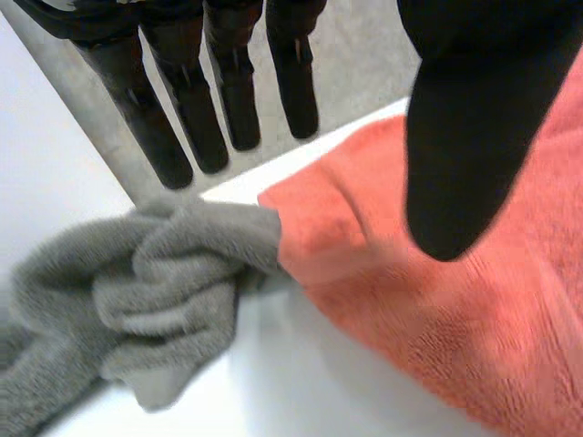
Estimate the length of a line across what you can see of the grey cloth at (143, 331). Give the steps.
Physical span ≈ 12.2 cm
Edge pixels: (120, 218), (159, 407)
Span in pixels = √((159 − 120)² + (407 − 218)²) = 193 px
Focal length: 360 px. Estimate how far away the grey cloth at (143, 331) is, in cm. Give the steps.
Depth = focal length × physical span / span in pixels = 360 × 12.2 / 193 = 22.8 cm
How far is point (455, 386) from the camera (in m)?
0.141
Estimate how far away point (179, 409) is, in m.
0.191
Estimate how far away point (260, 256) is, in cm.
23.0
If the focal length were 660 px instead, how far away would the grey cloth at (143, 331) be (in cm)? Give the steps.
Depth = focal length × physical span / span in pixels = 660 × 12.2 / 193 = 41.7 cm
